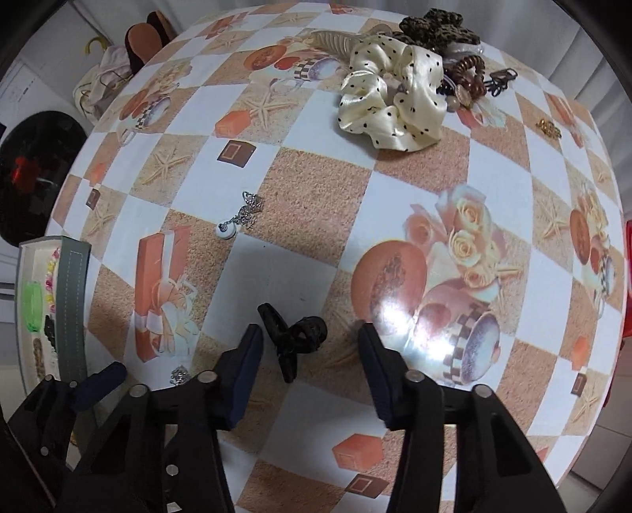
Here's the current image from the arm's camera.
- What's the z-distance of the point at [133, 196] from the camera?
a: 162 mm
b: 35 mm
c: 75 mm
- a: 162 mm
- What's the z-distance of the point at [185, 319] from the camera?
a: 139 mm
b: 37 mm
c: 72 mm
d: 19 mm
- a: 139 mm
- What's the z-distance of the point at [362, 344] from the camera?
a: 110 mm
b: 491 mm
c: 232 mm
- a: 110 mm
